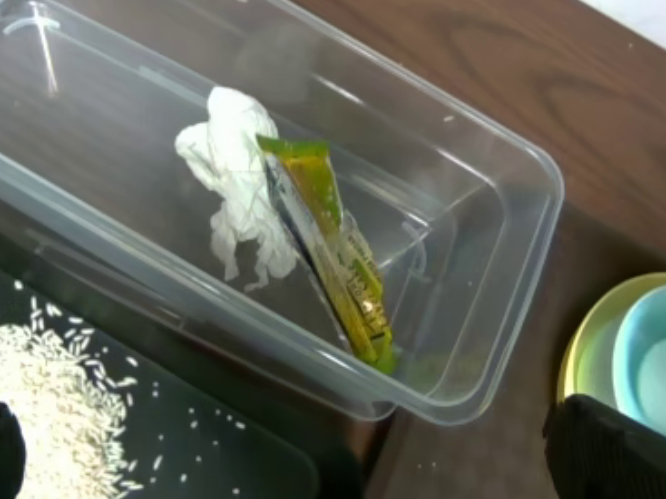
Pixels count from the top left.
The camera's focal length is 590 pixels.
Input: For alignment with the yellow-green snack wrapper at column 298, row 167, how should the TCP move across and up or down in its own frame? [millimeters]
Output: right: 10 mm; down: 39 mm
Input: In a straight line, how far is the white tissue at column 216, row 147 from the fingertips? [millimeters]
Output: 231 mm
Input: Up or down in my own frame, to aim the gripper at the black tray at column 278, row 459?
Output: down
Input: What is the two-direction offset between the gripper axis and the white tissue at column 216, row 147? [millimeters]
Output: left: 33 mm; down: 30 mm
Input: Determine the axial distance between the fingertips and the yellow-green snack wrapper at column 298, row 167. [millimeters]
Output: 221 mm
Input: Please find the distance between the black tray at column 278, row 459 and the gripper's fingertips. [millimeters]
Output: 220 mm
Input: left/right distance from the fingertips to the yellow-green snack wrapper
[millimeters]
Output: right: 10 mm
